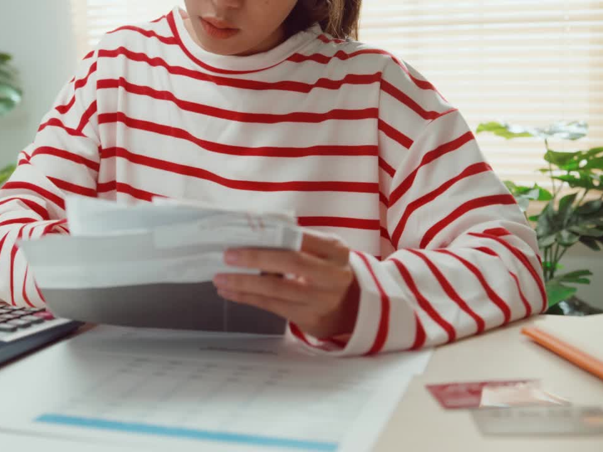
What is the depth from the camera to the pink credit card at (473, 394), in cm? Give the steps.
Edge pixels: (426, 388), (534, 382)
Physical size across the view ≈ 7.7 cm
Apparent size = √((534 − 426)² + (388 − 382)²) = 108 px
Focal length ≈ 720 px
Depth = focal length × physical size / apparent size = 720 × 7.7 / 108 = 51.3 cm
